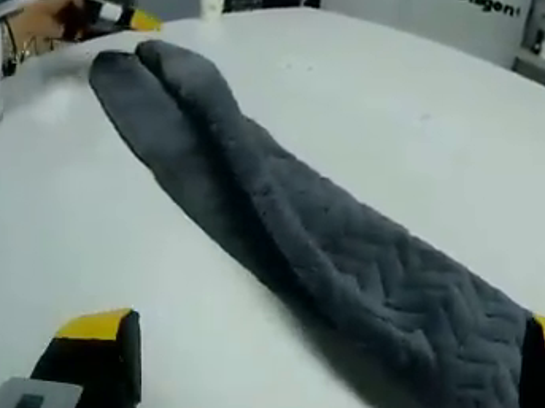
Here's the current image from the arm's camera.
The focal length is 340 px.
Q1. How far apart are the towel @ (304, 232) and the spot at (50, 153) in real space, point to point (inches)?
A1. 11.1 in

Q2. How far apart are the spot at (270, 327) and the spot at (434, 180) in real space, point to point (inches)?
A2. 8.4 in

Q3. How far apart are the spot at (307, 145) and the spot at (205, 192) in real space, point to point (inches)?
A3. 4.9 in

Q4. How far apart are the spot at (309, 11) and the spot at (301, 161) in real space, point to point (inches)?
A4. 37.6 in

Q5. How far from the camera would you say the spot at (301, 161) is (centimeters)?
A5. 29.7 cm

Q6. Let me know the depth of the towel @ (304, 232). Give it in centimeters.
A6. 19.3 cm

